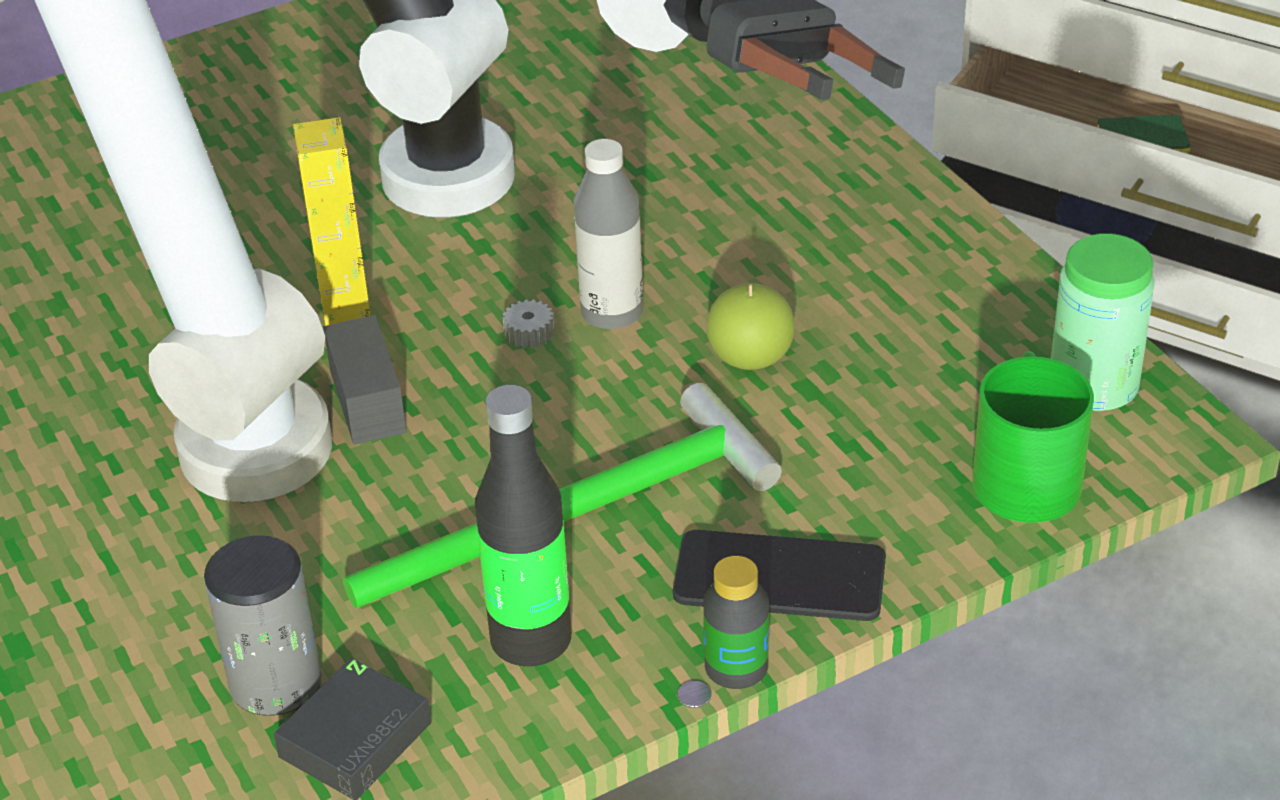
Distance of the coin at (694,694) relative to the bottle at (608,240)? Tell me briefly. About 1.4 feet.
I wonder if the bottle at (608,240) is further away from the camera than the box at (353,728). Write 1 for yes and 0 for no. 1
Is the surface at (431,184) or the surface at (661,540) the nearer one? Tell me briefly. the surface at (661,540)
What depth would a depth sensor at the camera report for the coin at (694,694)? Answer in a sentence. I'd say 5.4 feet.
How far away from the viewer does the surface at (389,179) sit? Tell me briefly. Roughly 6.8 feet from the viewpoint.
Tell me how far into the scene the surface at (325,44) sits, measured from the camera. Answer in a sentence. The depth is 7.5 feet.
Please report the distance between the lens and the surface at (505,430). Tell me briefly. Roughly 5.0 feet from the viewpoint.
